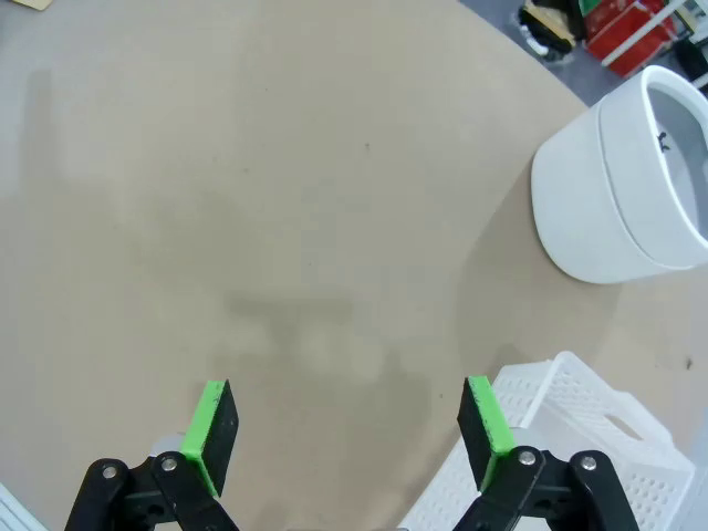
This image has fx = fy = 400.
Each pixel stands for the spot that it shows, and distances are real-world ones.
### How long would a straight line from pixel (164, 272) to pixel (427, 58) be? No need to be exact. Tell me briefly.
Around 0.27 m, point to point.

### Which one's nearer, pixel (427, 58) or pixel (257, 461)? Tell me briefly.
Looks like pixel (257, 461).

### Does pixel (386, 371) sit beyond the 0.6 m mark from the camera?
no

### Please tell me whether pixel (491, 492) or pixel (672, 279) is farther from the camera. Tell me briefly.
Pixel (672, 279) lies farther out.

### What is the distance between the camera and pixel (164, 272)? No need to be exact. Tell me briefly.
Close to 0.25 m.

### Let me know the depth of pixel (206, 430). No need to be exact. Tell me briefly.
Somewhere near 0.10 m.

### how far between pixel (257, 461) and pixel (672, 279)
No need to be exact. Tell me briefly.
0.42 m or so.

